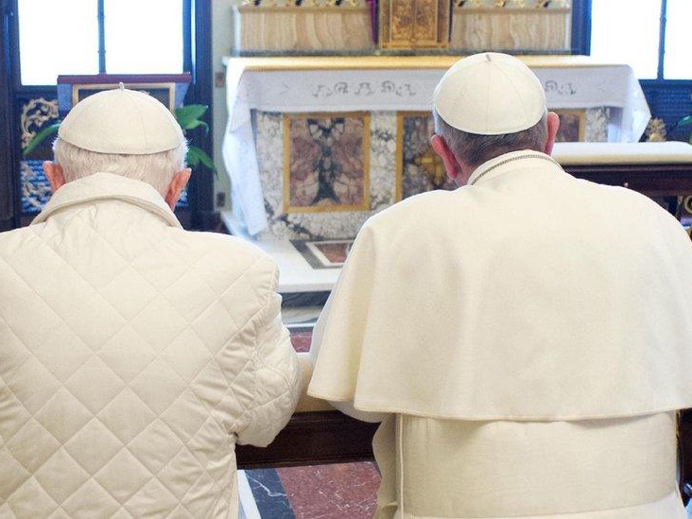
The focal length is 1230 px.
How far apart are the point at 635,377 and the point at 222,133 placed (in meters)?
6.98

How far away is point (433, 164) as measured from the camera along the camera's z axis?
820 centimetres

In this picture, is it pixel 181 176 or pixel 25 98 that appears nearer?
pixel 181 176

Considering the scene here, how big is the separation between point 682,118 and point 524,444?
8159 mm

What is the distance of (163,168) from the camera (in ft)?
7.27

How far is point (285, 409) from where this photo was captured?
2.16m

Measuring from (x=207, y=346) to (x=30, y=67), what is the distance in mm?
7115

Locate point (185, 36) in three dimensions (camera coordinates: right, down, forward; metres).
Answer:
(-1.16, -1.62, 8.87)

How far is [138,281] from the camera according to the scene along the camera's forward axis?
78.1 inches

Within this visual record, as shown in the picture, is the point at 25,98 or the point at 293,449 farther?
the point at 25,98

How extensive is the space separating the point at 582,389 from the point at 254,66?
584cm

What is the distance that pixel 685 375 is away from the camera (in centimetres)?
224

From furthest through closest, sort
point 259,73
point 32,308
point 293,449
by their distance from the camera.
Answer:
point 259,73 → point 293,449 → point 32,308

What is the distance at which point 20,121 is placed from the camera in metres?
8.68

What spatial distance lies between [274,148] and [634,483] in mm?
5887

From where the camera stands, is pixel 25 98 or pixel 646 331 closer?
pixel 646 331

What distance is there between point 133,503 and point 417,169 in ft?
20.9

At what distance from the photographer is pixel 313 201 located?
26.3 feet

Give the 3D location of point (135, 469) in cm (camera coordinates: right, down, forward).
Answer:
(-34, 34, 196)

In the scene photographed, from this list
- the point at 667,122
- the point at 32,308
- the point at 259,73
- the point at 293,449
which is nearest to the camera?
the point at 32,308

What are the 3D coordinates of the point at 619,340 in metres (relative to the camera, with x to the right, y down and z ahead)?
(0.48, 0.14, 2.18)

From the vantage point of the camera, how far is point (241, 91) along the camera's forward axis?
25.4ft

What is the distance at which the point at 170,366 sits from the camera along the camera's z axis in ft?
6.49
